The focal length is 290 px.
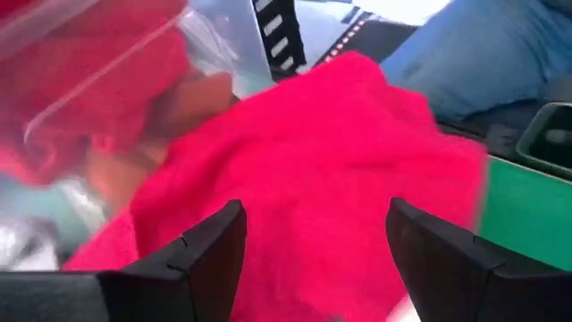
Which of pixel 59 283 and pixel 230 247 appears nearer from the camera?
pixel 59 283

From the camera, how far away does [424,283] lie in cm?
8.1

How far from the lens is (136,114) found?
0.19m

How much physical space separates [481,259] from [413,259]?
0.084ft

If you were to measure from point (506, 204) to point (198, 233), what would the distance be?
0.656ft

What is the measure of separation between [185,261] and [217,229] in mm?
17

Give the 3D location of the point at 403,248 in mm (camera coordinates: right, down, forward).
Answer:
(37, 27, 92)

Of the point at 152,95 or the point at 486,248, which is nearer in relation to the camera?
the point at 486,248

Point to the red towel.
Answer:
(312, 153)

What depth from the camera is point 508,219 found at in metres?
0.18

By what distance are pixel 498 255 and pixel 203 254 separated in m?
0.07

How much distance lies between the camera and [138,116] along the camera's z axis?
0.19 m

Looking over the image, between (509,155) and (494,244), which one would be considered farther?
(509,155)

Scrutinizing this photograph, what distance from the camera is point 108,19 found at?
0.521 feet

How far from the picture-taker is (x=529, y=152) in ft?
0.58

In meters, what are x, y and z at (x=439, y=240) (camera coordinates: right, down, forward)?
(0.039, 0.019, 0.074)

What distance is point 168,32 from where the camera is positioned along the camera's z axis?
0.18 meters

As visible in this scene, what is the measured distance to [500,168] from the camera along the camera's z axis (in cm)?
19.9
